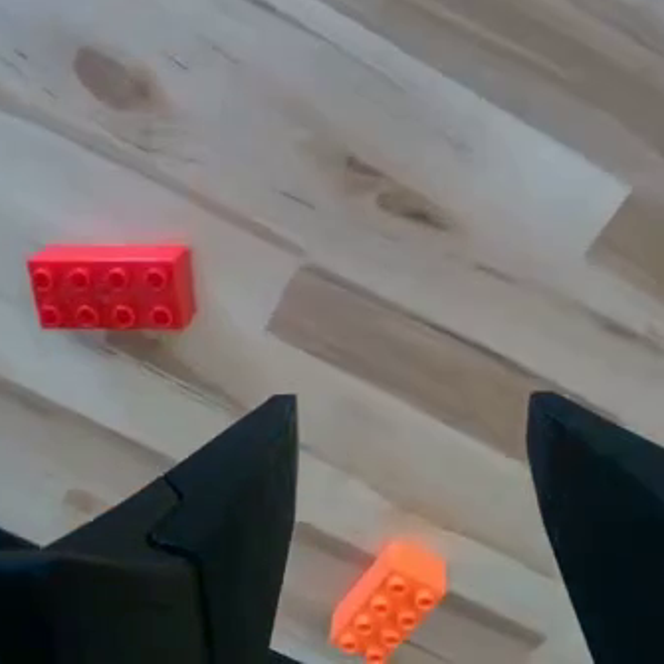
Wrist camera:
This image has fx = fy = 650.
Q: Which way, rightward or leftward in the camera's view, must the orange block at pixel (393, 597) be slid to knock into the red studded block at pixel (106, 286)?
A: Leftward.
Q: If you average the pixel positions of the orange block at pixel (393, 597) and the red studded block at pixel (106, 286), is the result to the left or right of the red studded block at pixel (106, 286)?
A: Right.
Q: If you index the photo as a matrix with rows counted from the top, does the orange block at pixel (393, 597) sit in a later row than the red studded block at pixel (106, 286)?
A: Yes.
